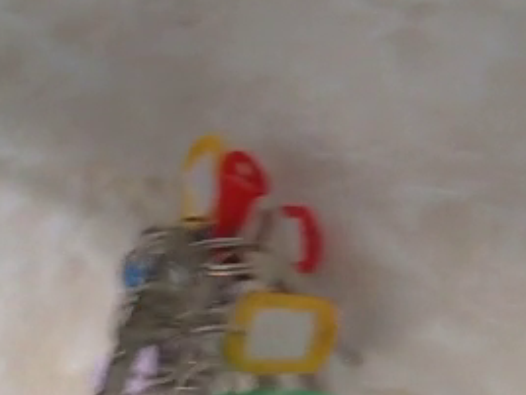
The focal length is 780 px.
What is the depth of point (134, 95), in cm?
32.4
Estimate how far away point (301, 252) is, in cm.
26.6
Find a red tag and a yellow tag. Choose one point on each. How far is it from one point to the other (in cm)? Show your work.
Red tag: pixel (240, 181), depth ≈ 27.2 cm
Yellow tag: pixel (285, 333), depth ≈ 22.8 cm
Difference across the image ≈ 5.0 cm
Depth difference = 27.2 − 22.8 = 4.4 cm
Straight-line distance = √(difference across the image² + depth difference²) = √(5.0² + 4.4²) = 6.7 cm
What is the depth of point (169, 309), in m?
0.239
